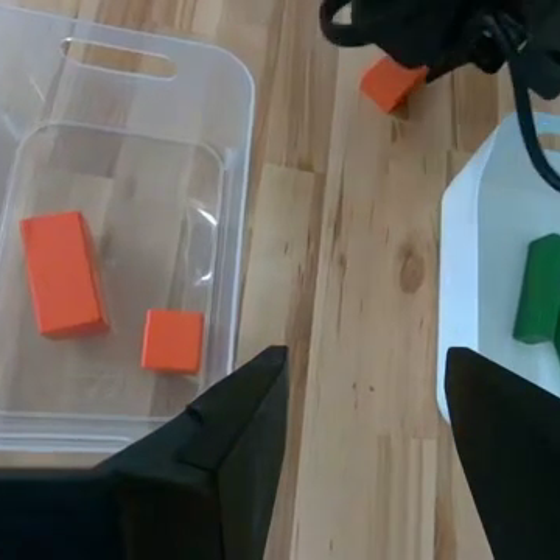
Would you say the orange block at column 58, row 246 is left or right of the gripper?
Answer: Left.
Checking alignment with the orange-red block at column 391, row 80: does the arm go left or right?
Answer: Right.
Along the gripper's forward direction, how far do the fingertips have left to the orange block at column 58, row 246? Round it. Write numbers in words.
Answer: Six inches.
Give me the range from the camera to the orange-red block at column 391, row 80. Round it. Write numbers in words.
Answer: Fourteen inches.
